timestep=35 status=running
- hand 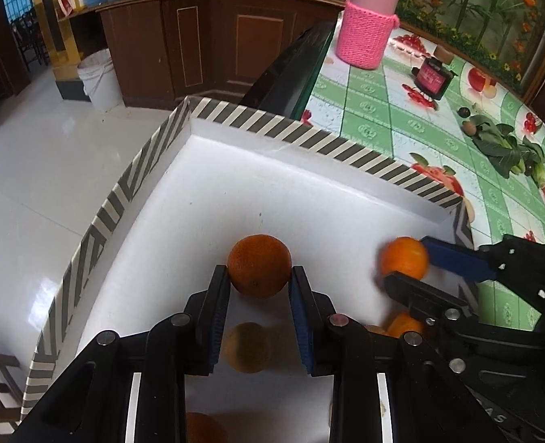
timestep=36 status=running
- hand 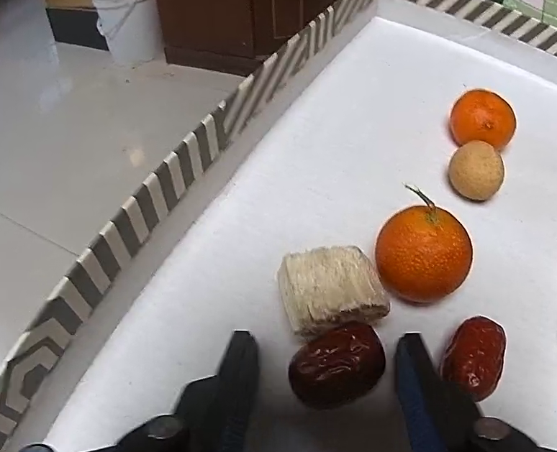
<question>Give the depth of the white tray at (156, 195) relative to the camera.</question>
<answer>about 0.132 metres</answer>
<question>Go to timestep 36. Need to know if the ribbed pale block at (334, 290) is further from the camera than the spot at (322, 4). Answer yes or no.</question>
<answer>no</answer>
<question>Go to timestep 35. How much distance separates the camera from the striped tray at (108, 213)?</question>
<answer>about 0.108 metres</answer>
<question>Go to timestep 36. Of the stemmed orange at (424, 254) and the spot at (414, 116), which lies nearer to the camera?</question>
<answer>the stemmed orange at (424, 254)</answer>
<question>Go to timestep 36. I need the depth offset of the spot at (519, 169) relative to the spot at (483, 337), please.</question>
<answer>about 0.066 metres</answer>
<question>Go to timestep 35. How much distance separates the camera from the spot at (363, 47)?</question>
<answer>about 0.285 metres</answer>
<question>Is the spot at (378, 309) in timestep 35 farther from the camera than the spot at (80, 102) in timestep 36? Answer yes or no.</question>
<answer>no</answer>
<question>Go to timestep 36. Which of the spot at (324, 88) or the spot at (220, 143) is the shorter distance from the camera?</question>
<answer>the spot at (220, 143)</answer>
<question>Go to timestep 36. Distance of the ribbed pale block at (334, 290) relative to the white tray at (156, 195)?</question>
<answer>about 0.060 metres</answer>
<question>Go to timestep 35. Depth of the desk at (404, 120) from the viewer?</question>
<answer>about 0.261 metres</answer>
